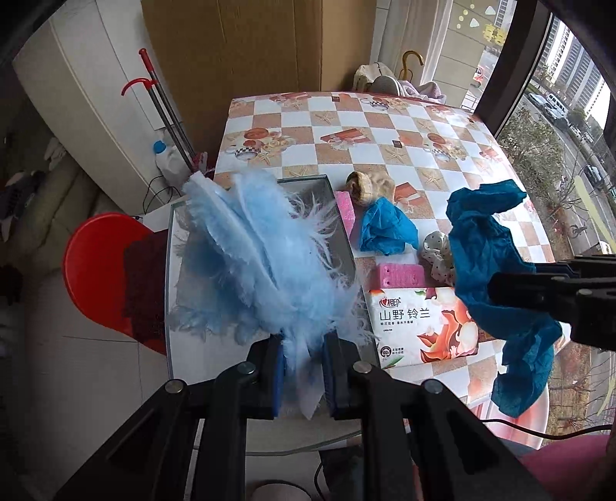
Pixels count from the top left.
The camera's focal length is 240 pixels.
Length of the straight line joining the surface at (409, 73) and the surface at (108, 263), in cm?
124.8 centimeters
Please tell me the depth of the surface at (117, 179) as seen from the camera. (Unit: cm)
78.1 centimeters
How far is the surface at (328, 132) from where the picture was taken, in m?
0.448 meters
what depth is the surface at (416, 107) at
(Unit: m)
0.496 meters
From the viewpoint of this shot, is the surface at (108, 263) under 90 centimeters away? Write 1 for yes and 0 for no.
1
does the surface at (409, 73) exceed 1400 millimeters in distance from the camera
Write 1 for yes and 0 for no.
0
